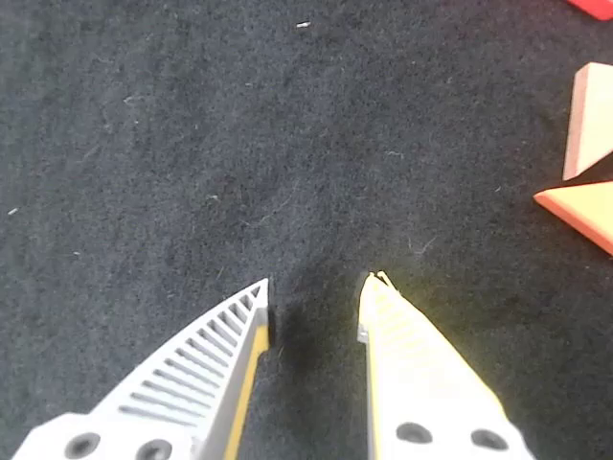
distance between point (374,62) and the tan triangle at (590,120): 7 cm.
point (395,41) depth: 14 cm.
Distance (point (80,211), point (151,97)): 4 cm.
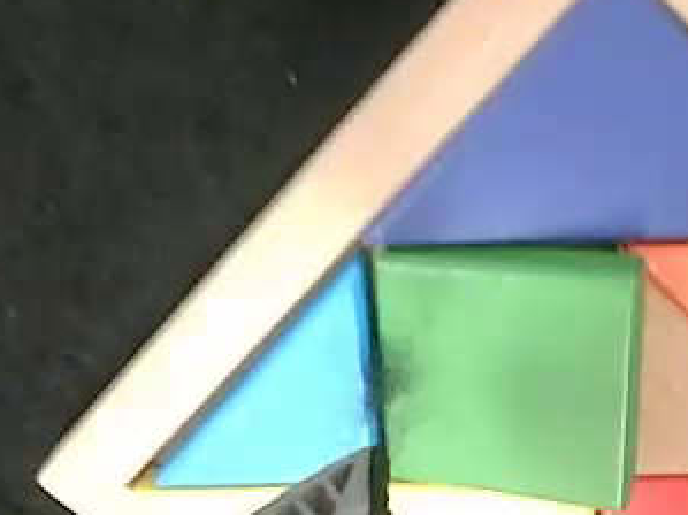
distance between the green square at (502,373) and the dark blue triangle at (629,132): 4 cm.
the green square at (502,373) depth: 14 cm.
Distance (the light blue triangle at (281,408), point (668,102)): 7 cm.
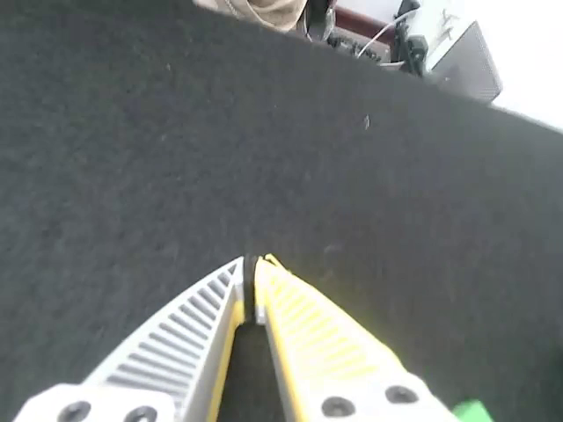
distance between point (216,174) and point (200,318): 7 cm.
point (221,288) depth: 11 cm.
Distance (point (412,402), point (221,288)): 6 cm.
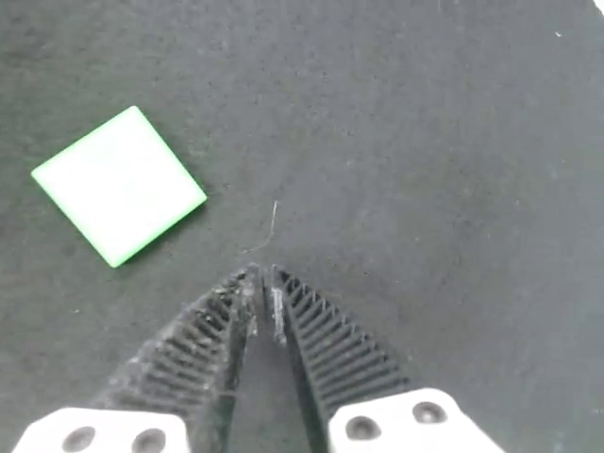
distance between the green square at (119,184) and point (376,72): 10 cm.
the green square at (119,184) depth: 13 cm.
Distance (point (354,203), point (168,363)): 10 cm.
